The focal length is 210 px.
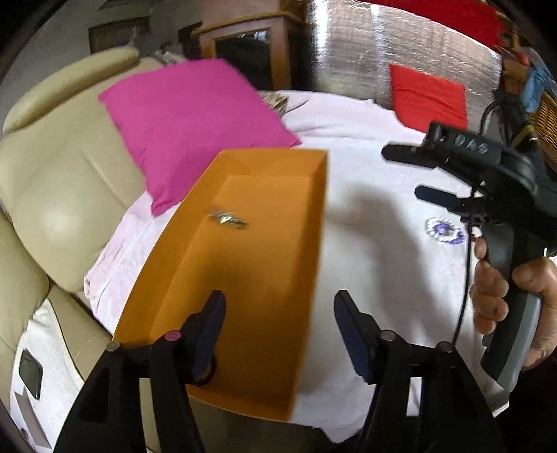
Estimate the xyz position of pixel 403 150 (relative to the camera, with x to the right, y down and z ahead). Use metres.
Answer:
(0.100, -0.071, 0.140)

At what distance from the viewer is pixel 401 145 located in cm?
14.0

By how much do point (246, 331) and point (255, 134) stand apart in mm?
400

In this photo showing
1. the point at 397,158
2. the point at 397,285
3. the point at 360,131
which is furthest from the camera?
the point at 360,131

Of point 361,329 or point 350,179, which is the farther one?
point 350,179

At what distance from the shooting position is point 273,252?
0.930 feet

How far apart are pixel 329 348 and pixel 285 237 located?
0.520 feet

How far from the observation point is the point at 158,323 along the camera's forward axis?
9.19 inches

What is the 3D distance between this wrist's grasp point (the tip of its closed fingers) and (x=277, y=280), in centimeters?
12.8

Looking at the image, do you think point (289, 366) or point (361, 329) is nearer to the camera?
point (361, 329)

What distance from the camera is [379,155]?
0.459 m

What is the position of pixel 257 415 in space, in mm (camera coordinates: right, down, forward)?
(-17, 138, 126)

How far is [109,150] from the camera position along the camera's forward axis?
331 millimetres

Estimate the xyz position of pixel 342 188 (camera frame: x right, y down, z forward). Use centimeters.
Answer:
(11.6, -9.2, 36.7)

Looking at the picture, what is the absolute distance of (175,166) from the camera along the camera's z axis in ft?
1.137

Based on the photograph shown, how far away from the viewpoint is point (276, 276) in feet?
0.854

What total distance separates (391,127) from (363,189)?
0.376 metres

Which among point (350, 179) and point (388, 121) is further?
point (388, 121)

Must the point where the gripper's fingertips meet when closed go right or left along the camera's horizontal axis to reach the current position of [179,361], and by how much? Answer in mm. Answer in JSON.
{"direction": "left", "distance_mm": 36}

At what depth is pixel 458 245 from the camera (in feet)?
0.867

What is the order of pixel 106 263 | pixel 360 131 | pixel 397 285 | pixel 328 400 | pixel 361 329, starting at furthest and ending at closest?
1. pixel 360 131
2. pixel 106 263
3. pixel 397 285
4. pixel 328 400
5. pixel 361 329

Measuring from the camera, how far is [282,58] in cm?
66.4

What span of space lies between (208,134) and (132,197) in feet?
0.696

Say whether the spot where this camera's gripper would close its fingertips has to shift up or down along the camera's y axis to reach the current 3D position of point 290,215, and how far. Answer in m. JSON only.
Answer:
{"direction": "up", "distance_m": 0.070}

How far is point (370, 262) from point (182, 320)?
25.2cm

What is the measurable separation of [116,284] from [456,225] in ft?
2.043

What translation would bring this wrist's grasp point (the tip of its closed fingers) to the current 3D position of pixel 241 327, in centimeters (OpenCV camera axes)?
(-4.2, 6.4, 9.5)
